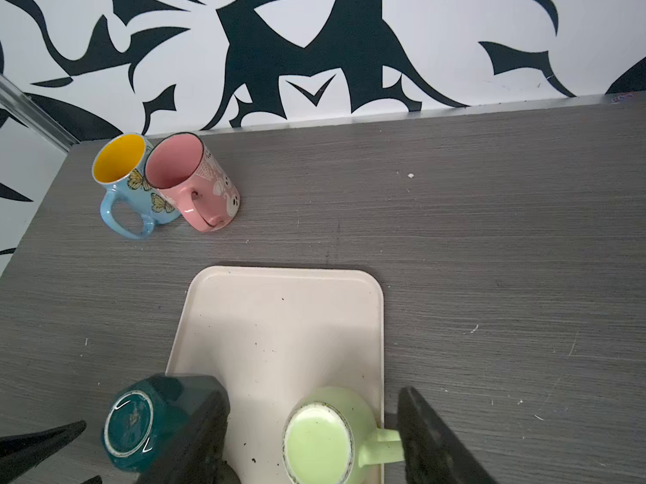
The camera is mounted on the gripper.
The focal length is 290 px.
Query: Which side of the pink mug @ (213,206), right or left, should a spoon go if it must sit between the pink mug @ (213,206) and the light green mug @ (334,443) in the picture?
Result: right
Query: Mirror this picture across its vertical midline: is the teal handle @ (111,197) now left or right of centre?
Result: right
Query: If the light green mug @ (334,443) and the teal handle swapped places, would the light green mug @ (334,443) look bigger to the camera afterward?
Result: no
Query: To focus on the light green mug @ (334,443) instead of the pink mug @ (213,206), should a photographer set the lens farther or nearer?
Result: nearer
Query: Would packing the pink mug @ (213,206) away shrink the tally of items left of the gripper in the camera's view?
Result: yes
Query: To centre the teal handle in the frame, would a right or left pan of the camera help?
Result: left
